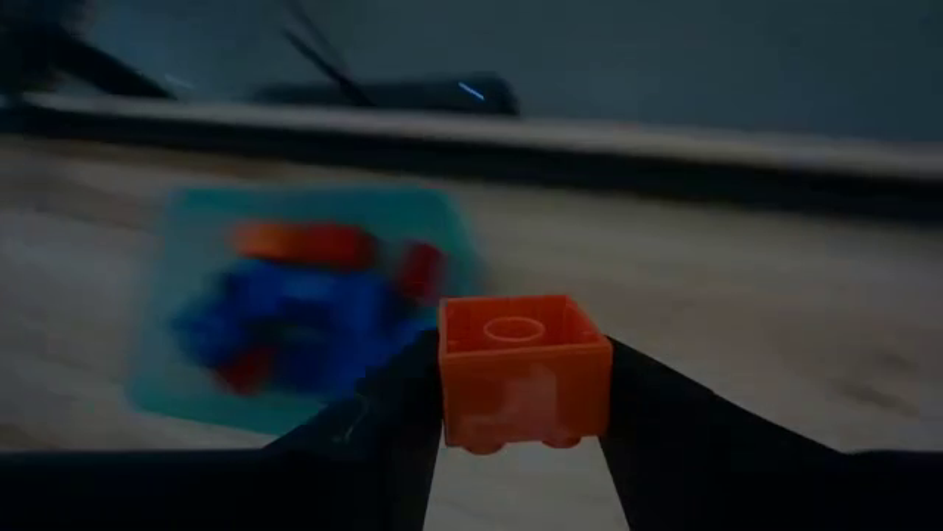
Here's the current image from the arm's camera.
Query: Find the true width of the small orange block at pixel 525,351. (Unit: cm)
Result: 3.0 centimetres
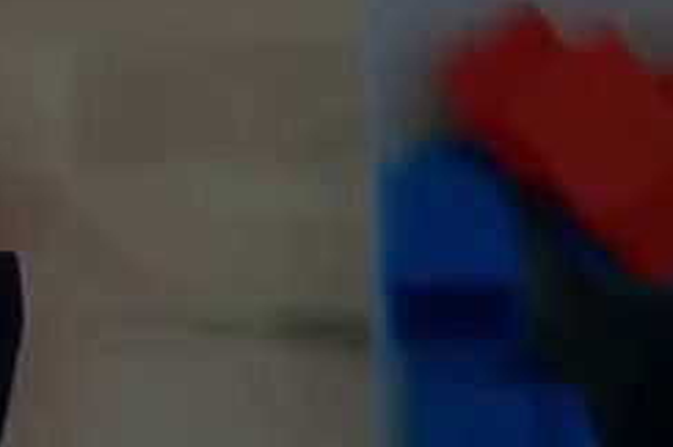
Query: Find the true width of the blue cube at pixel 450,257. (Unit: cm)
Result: 3.3 centimetres
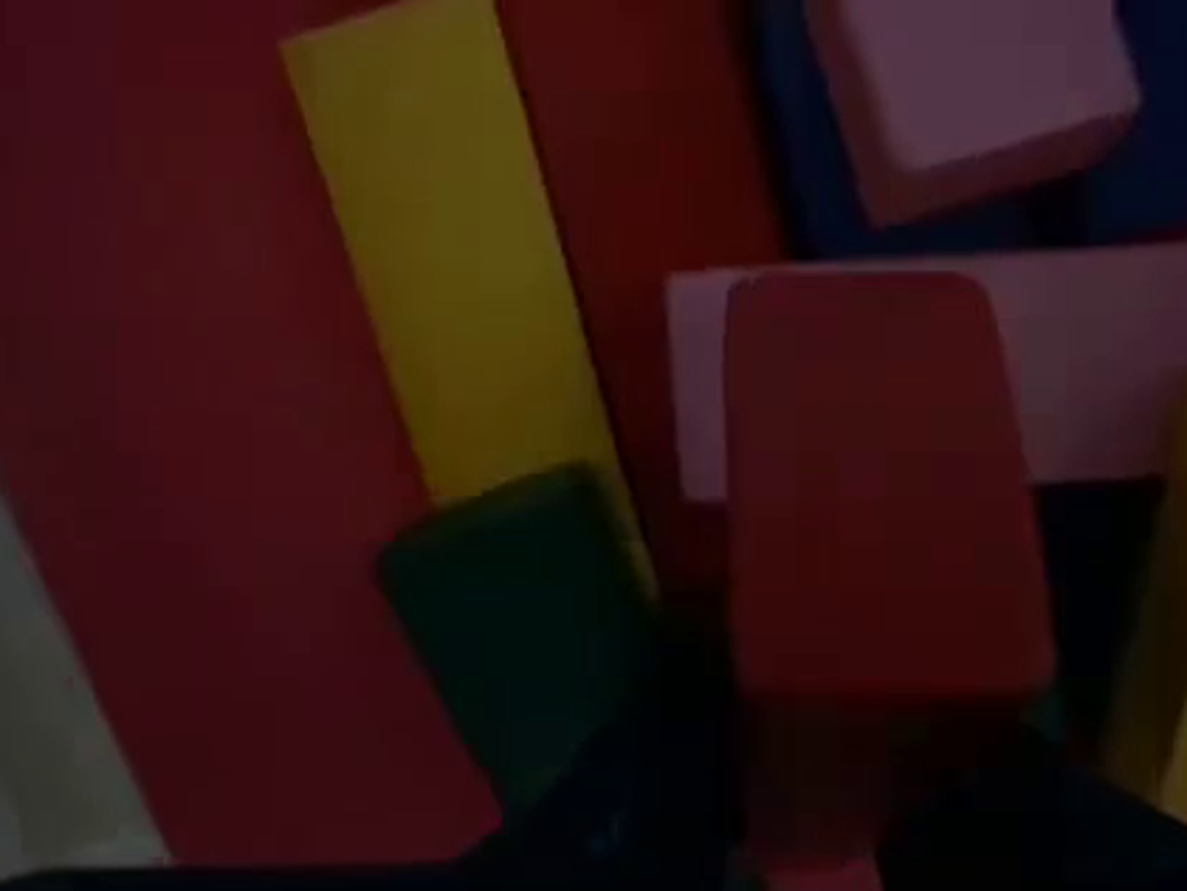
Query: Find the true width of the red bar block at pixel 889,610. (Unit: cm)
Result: 2.1 centimetres
